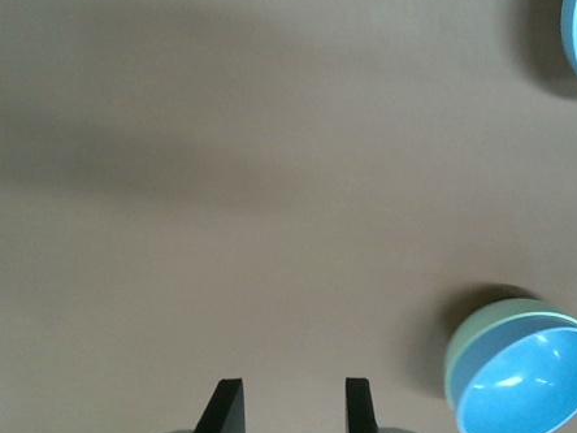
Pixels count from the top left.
Where in the image can you see the green bowl?
(x=469, y=340)
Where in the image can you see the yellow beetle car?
No yellow beetle car visible
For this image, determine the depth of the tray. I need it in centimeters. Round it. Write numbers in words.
Not in this picture
